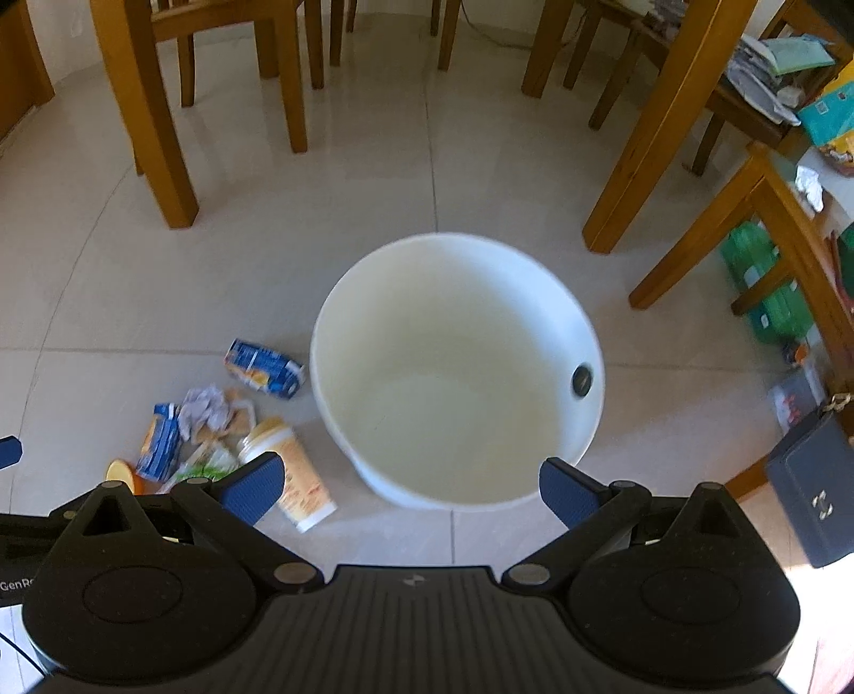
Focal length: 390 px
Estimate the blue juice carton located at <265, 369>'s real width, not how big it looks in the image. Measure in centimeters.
~5.6 centimeters
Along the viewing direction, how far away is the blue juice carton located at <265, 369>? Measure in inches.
~18.3 inches
